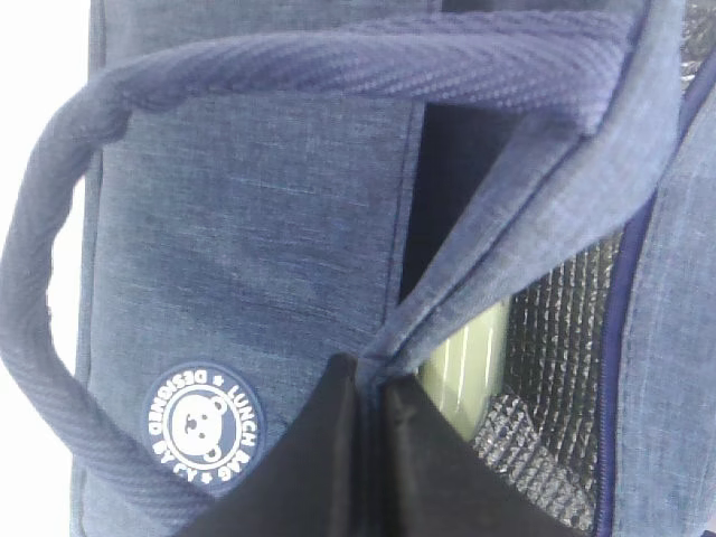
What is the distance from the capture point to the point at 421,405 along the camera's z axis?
3.82 inches

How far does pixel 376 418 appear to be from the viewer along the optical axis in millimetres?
97

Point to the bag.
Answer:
(270, 235)

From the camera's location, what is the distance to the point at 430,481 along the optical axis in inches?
2.90

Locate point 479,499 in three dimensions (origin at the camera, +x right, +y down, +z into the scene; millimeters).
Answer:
(15, 31, 69)

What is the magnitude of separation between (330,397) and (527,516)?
0.137 ft

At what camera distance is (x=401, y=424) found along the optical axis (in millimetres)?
88

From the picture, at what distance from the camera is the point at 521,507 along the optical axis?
69 millimetres

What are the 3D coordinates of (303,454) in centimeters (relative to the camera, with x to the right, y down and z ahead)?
(-0.8, 3.0, 8.1)

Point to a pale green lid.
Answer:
(470,363)

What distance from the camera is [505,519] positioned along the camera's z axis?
6.4cm

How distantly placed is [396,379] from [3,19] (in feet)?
0.57

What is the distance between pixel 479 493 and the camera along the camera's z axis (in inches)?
2.75

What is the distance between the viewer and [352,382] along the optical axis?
104 millimetres
